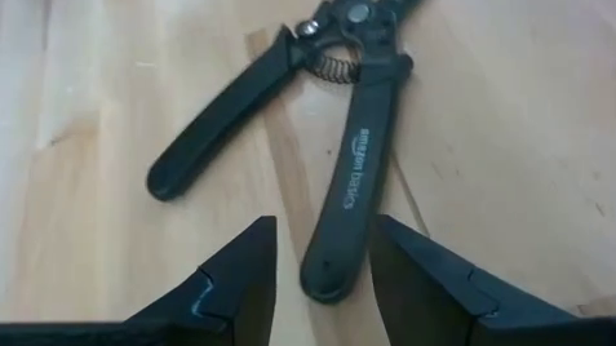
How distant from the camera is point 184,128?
7.68 inches

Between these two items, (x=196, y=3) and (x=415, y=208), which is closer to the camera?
(x=415, y=208)

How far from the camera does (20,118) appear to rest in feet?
0.79

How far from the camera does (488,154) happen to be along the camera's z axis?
14.5cm

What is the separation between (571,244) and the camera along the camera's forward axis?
12.7cm

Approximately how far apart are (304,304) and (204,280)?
8.2cm

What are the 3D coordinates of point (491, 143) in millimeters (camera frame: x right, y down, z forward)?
(63, -10, 146)

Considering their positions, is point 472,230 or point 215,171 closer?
point 472,230

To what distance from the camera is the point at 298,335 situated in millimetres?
141

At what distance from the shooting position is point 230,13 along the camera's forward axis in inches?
8.56

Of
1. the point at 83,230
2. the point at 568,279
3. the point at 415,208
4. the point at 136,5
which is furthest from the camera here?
the point at 136,5

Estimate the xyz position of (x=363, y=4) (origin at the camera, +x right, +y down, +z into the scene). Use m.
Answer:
(0.024, -0.072, 0.179)

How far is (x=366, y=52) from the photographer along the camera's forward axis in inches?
6.70

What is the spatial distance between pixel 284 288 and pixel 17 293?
0.430ft

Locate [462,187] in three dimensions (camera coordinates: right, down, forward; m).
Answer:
(0.052, 0.005, 0.143)

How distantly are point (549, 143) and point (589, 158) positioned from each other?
0.039ft

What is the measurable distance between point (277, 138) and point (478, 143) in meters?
0.08

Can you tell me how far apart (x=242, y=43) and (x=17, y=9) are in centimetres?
20.8

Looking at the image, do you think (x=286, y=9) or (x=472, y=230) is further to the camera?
(x=286, y=9)

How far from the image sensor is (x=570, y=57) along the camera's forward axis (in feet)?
0.49

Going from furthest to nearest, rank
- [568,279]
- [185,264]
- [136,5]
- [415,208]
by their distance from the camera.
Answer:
[136,5] → [185,264] → [415,208] → [568,279]

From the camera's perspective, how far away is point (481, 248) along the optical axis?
13.4cm

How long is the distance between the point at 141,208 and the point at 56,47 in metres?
0.15
